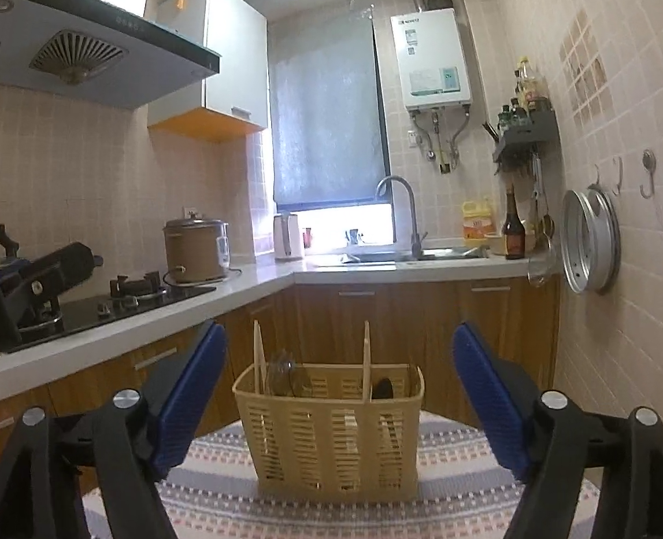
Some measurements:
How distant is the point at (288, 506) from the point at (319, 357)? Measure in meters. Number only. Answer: 1.14
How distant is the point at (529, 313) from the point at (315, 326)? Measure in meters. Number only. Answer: 0.84
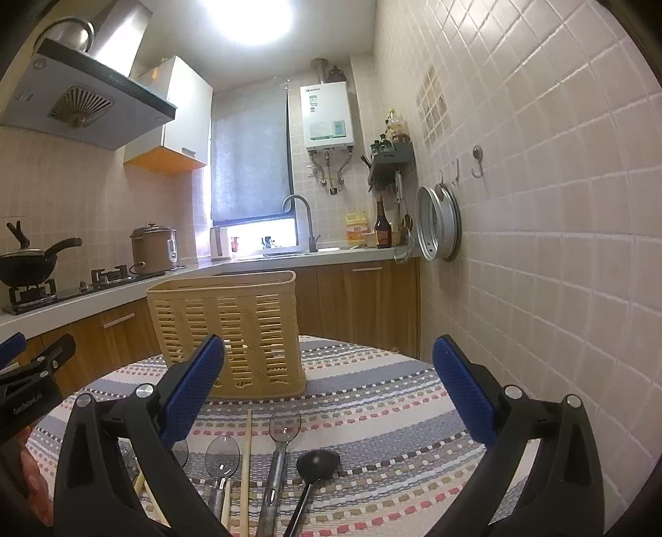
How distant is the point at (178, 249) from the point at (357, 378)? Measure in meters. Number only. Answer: 1.79
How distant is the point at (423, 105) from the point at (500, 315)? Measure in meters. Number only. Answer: 0.80
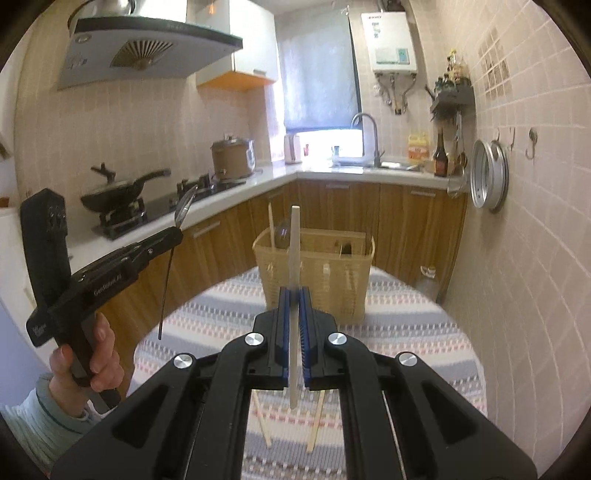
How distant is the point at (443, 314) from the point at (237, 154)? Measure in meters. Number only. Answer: 1.28
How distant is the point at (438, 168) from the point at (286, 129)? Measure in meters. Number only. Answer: 1.35
